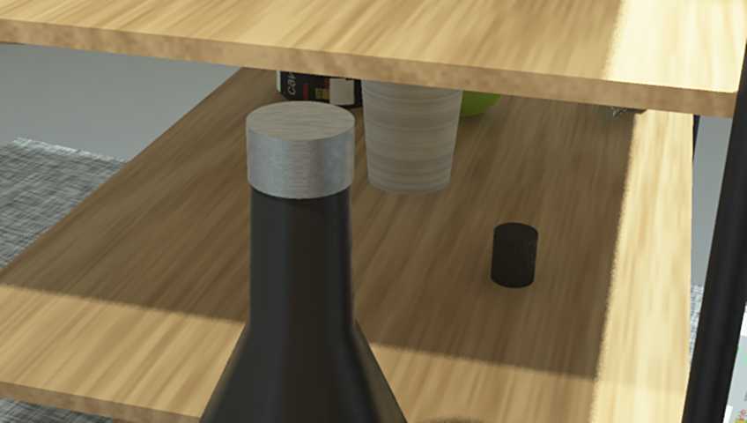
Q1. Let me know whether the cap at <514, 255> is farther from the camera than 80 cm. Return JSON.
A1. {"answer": false}

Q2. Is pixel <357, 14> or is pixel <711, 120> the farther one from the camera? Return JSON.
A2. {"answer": "pixel <711, 120>"}

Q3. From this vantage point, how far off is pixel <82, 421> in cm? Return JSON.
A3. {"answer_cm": 67.9}

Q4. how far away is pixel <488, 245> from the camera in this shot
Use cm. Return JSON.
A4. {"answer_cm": 55.8}

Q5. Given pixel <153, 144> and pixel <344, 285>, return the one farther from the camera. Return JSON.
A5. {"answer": "pixel <153, 144>"}

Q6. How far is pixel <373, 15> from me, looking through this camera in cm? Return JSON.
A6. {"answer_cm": 38.7}

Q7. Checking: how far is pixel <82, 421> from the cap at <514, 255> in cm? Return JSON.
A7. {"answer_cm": 31.2}

